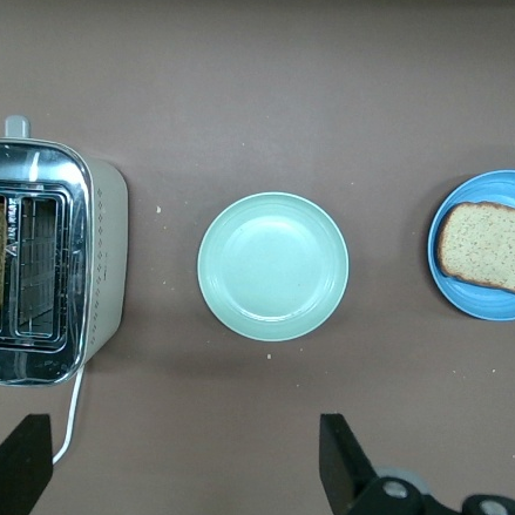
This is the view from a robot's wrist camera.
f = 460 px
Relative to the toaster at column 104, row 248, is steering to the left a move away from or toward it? Toward
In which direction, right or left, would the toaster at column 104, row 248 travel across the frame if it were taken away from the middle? Left
